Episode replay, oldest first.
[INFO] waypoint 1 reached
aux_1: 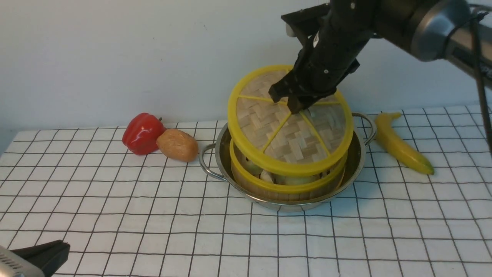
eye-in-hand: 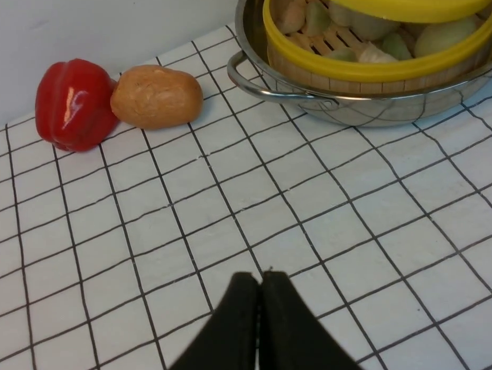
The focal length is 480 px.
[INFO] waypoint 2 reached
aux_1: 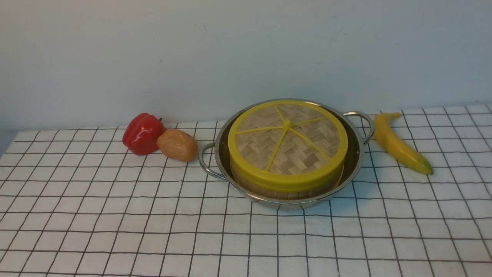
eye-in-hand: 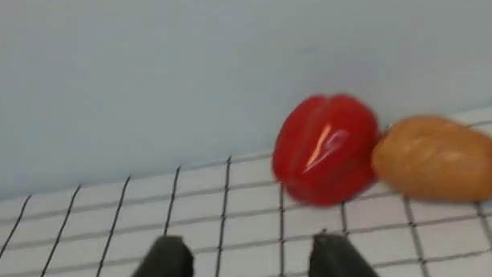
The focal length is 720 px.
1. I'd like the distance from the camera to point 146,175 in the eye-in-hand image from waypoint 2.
around 65.1 centimetres
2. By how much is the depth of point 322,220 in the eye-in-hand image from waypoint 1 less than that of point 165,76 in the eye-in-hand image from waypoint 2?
21.0 centimetres
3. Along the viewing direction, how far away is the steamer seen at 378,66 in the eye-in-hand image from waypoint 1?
around 39.3 centimetres
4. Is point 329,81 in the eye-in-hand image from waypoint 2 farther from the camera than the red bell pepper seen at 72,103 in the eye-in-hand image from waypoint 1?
yep
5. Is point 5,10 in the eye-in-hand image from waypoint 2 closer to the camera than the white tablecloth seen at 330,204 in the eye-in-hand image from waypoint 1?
nope
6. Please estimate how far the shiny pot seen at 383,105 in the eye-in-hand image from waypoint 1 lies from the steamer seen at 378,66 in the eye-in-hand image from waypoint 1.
around 3.2 centimetres
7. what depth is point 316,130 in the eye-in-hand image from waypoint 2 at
around 53.9 centimetres
